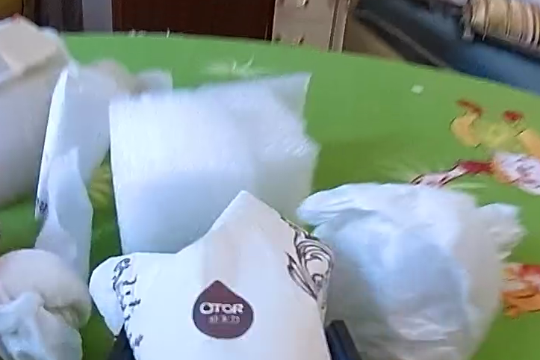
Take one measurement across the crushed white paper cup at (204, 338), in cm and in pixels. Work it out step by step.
Real size ~ 4.7 cm
Endpoints: (136, 359), (323, 303)
Apparent size = sqrt((323 - 136)**2 + (359 - 303)**2) = 195 px
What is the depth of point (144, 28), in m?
0.724
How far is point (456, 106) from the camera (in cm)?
37.5
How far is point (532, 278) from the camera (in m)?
0.211
